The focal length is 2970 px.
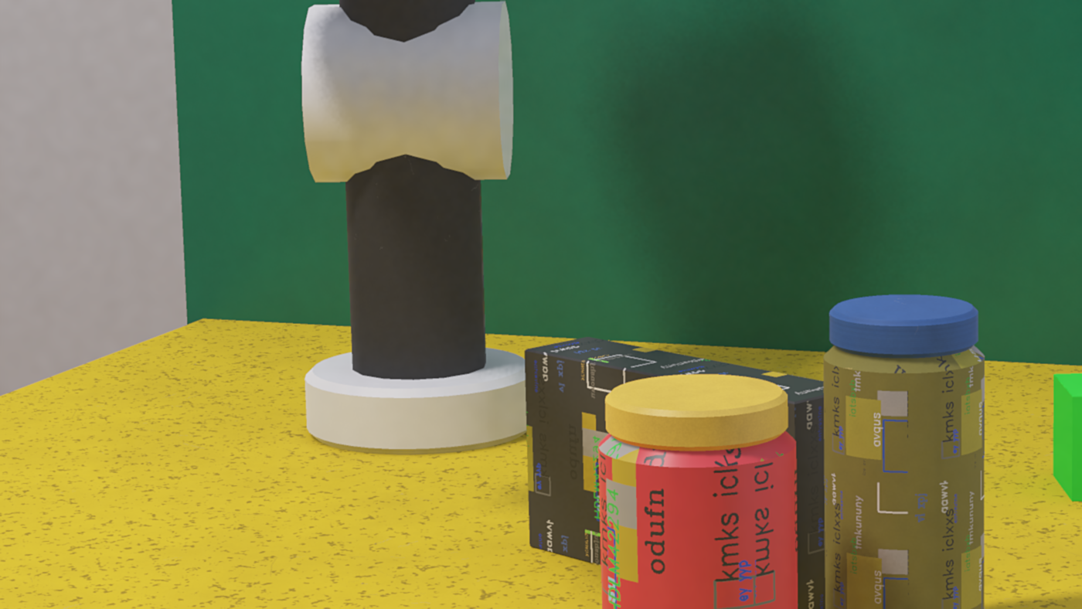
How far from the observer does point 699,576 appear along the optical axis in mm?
1087

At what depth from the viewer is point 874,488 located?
115.4cm

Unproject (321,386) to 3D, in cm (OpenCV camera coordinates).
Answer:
(-11.5, 4.3, 155.7)

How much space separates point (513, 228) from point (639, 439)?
75.3cm

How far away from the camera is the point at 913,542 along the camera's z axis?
115.4cm

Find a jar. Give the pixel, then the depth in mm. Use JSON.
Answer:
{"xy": [904, 454], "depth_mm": 1148}

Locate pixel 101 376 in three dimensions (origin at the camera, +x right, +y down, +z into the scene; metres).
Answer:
(-0.259, 0.043, 1.754)

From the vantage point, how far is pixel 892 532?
3.788 ft

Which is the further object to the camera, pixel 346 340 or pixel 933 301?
pixel 346 340

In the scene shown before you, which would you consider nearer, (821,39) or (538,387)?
(538,387)

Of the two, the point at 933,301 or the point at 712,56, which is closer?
the point at 933,301

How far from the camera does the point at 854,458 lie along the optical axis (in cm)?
115.7

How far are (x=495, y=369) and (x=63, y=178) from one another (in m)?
1.995

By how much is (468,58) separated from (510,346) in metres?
0.335

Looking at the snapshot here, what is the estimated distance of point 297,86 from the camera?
1.873 meters

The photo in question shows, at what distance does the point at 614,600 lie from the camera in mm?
1108

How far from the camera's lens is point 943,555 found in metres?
1.157

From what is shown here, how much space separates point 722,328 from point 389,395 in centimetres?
32.4
